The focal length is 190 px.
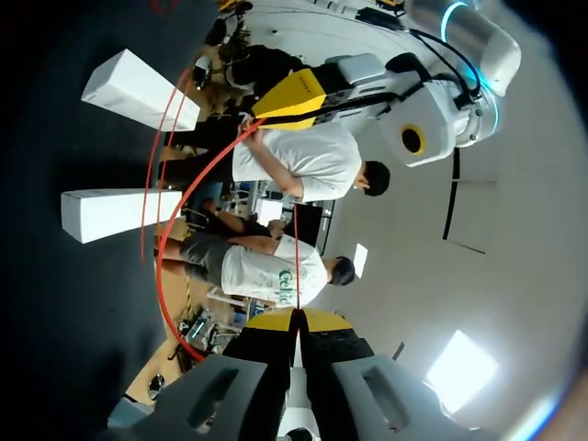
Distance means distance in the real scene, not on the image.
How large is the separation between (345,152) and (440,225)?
1.488 metres

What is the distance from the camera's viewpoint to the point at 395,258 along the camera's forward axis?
2418mm

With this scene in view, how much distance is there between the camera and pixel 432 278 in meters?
1.582

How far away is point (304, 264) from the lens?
41.70 inches

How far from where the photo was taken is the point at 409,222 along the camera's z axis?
2.255 meters

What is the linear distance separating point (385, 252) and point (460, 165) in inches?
68.27

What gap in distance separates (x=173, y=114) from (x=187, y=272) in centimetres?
118.6

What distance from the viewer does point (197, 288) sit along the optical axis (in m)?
2.312

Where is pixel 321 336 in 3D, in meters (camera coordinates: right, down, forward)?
(0.009, 0.046, 0.069)

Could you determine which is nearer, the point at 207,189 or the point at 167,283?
the point at 207,189

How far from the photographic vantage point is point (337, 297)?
14.322 ft

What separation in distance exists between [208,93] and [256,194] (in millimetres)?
1274

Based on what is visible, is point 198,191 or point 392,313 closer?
point 198,191

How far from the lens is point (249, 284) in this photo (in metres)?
1.080

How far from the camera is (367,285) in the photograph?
3052 mm

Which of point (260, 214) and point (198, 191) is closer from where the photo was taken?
point (198, 191)

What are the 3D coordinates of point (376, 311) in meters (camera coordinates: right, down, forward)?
(1.148, 1.300, 2.519)

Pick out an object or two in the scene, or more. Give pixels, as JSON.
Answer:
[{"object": "white box", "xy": [115, 214]}, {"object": "strap", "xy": [197, 179]}]
